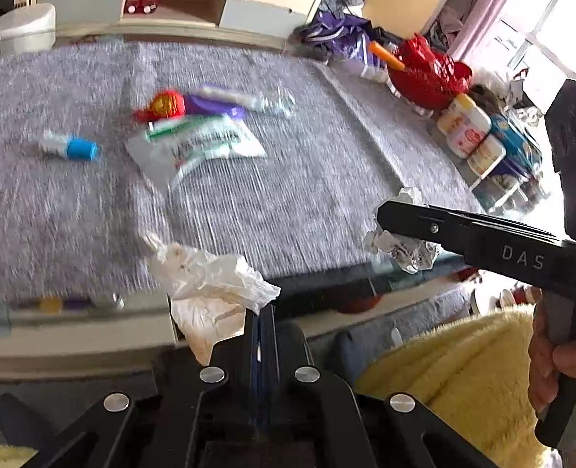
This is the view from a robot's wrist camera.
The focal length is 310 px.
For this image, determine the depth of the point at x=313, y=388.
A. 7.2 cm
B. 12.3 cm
A
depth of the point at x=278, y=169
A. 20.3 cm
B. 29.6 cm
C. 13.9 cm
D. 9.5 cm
B
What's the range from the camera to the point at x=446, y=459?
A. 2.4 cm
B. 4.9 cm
B
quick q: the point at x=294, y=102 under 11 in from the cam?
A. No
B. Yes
A
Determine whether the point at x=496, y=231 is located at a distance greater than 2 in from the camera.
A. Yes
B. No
A
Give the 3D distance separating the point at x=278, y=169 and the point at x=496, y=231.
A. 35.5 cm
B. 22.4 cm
B
